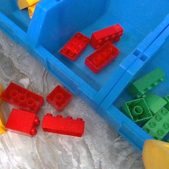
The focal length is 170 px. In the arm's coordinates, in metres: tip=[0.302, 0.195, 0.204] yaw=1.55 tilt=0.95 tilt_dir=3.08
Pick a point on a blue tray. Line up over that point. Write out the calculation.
Blue tray: at (71, 85)
Where the gripper would land: (63, 168)
Offset right in the picture ≈ 0.014 m
Offset up in the picture ≈ 0.118 m
Picture right, in the arm's axes = (cos(yaw), sin(yaw)) = (cos(1.55), sin(1.55)) = (0.021, 1.000)
Picture up, in the arm's axes = (-sin(yaw), cos(yaw)) = (-1.000, 0.021)
Move = offset right × picture right + offset up × picture up = 0.014 × (0.021, 1.000) + 0.118 × (-1.000, 0.021) = (-0.118, 0.016) m
Goal = tip + move = (0.302, 0.195) + (-0.118, 0.016) = (0.184, 0.211) m
Distance to move = √((-0.118)² + 0.016²) = 0.119 m
Already lined up (within 0.02 m)? 0.119 ≥ 0.02, so no
